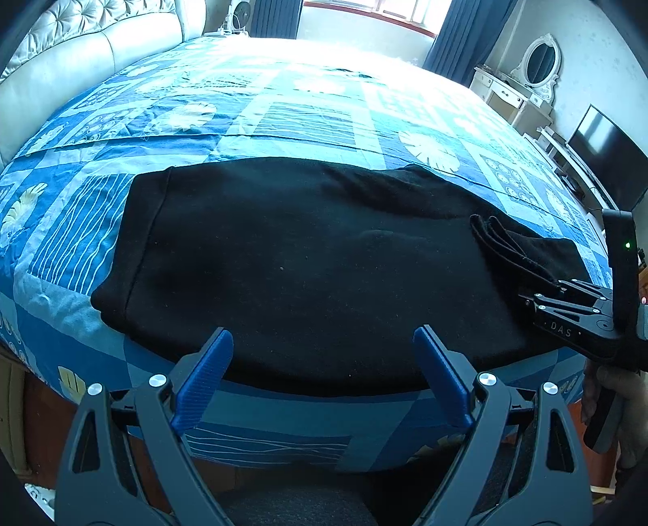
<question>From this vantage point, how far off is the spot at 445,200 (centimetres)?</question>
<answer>Roughly 25.5 centimetres.</answer>
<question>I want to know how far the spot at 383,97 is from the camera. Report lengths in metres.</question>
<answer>Roughly 0.513 metres.</answer>
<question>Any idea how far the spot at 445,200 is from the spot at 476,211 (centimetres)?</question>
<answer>Just about 5.0 centimetres.</answer>
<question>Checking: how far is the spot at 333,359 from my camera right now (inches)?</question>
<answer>5.5 inches, roughly.</answer>
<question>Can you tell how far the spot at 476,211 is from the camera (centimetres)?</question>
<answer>Roughly 26.0 centimetres.</answer>
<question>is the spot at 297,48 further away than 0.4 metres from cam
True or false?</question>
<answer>True</answer>
